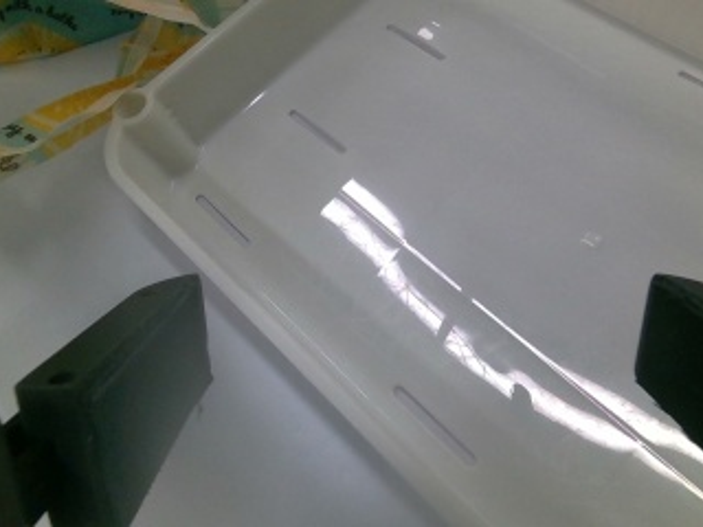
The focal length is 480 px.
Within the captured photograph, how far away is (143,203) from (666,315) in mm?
160

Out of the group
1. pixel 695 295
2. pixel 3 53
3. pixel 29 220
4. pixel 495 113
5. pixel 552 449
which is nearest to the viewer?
pixel 695 295

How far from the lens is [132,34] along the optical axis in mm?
237

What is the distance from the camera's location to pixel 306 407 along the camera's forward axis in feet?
0.563

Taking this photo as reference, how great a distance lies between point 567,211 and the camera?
0.583 feet

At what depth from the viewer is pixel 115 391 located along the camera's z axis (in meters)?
0.064

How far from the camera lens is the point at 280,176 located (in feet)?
0.671

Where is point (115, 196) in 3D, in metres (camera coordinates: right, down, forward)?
(-0.104, -0.030, 0.217)

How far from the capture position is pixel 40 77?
249 millimetres

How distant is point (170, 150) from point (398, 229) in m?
0.099

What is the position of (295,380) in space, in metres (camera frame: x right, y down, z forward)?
(-0.020, 0.043, 0.175)

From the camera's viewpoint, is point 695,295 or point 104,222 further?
point 104,222

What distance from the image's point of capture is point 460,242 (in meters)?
0.181

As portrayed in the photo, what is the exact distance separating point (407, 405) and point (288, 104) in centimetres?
14.0

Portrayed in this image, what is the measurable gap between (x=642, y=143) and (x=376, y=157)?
10.6 centimetres

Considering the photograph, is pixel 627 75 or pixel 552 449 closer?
pixel 552 449

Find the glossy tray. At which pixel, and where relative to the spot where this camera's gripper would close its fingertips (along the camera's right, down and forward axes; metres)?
(528, 198), offset (0.054, -0.032, 0.071)

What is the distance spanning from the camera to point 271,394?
0.175m
